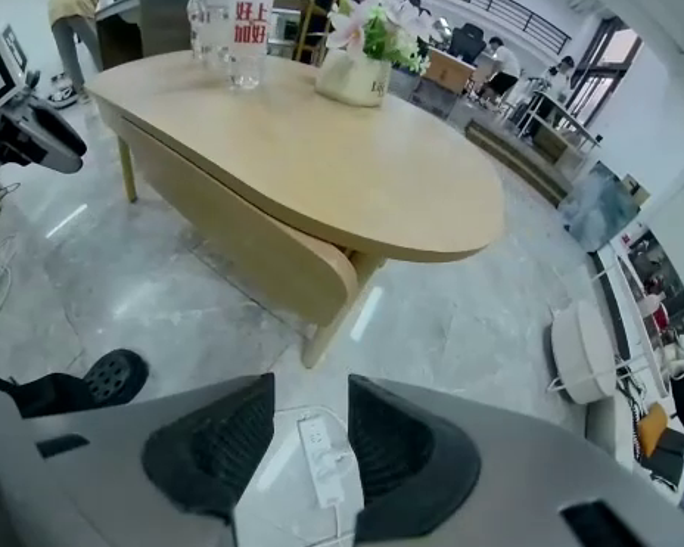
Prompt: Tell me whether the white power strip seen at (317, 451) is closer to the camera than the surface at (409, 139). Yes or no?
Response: No

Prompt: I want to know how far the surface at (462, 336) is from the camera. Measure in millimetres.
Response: 695 mm

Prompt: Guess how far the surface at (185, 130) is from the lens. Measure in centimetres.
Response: 16.4 cm

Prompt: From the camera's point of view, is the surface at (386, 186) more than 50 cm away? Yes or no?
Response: No

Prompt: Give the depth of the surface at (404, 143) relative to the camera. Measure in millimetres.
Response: 264 mm

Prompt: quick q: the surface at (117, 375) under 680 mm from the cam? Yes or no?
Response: Yes

